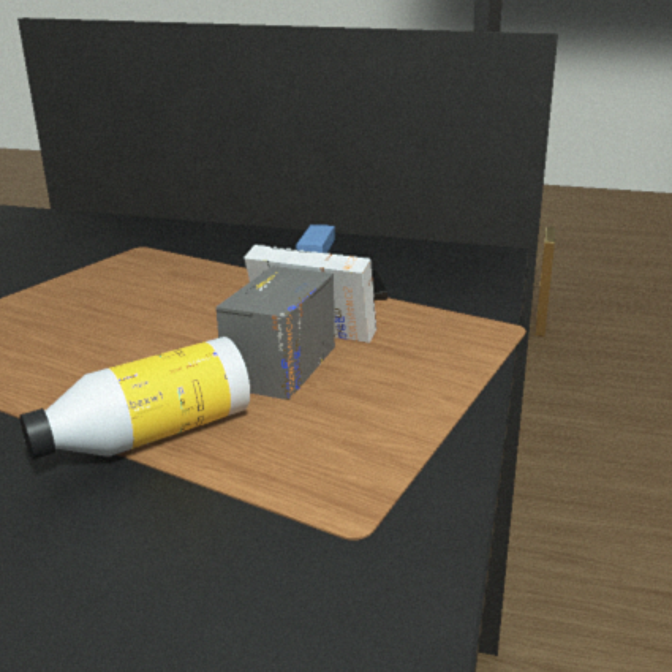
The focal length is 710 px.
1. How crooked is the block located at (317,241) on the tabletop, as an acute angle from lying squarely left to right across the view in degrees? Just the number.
80
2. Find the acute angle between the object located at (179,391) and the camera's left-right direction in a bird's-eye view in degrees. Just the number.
33
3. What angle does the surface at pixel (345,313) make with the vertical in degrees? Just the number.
14
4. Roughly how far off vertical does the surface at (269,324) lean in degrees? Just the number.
0
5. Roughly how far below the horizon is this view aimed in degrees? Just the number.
26
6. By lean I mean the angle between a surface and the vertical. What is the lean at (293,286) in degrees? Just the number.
90
